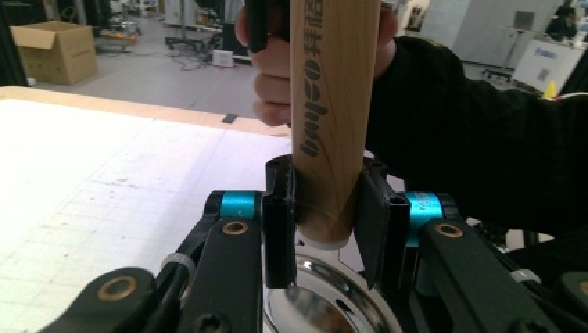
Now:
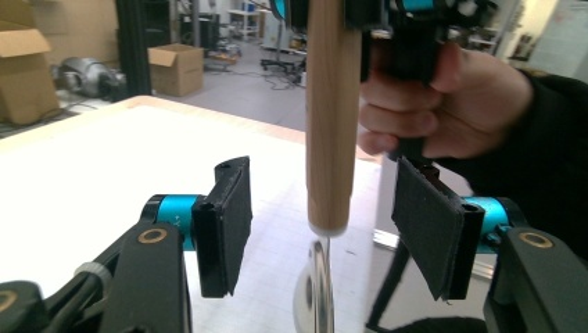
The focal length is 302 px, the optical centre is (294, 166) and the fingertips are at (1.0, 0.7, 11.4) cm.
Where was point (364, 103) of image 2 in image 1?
[258, 73]
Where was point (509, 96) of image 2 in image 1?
[383, 59]
